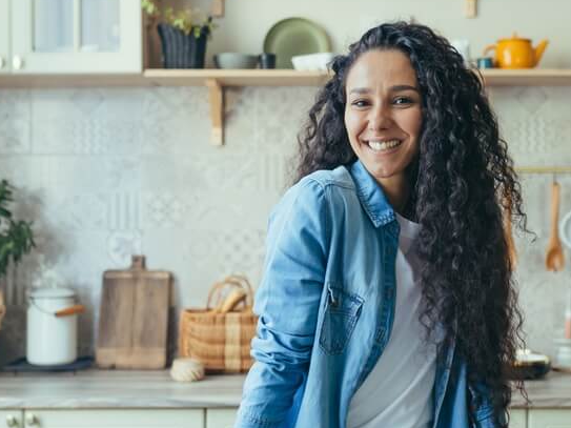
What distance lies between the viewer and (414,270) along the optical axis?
1.59 metres

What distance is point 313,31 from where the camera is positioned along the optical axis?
3.16 metres

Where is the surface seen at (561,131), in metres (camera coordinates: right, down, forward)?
(0.93, -0.28, 3.15)

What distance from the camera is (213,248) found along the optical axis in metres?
3.24

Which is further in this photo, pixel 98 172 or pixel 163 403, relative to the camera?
pixel 98 172

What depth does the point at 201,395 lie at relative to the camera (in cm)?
266

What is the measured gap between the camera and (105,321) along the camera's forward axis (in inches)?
125

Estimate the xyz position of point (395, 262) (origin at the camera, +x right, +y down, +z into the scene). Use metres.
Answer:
(0.18, 0.08, 1.58)

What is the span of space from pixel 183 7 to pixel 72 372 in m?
1.25

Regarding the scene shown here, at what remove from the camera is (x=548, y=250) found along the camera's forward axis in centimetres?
311

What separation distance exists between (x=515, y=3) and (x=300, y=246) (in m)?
2.00

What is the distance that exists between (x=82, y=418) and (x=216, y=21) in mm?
1371

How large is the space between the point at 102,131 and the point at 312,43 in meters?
0.77

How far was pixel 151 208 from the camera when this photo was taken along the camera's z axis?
325cm

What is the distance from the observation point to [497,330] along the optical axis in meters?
1.62

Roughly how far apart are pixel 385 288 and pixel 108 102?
1950 millimetres

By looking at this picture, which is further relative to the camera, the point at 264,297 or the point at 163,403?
the point at 163,403

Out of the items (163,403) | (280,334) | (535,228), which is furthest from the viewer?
(535,228)

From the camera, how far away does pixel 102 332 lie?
315 cm

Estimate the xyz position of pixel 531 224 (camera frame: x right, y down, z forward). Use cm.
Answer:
(82, 4, 315)

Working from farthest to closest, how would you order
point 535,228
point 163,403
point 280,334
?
point 535,228 > point 163,403 > point 280,334

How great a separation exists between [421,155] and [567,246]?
1706mm

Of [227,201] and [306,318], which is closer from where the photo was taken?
[306,318]
